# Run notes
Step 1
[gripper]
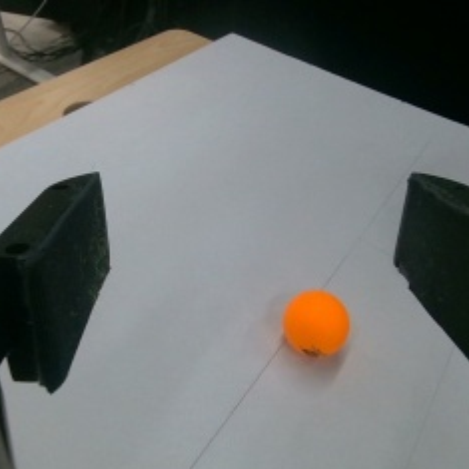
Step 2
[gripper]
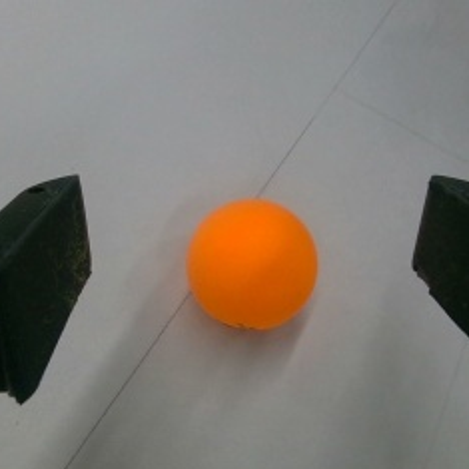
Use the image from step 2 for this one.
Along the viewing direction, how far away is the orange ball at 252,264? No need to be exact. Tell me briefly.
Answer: Maybe 12 centimeters.
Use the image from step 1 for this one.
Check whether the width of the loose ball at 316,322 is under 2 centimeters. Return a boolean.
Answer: False
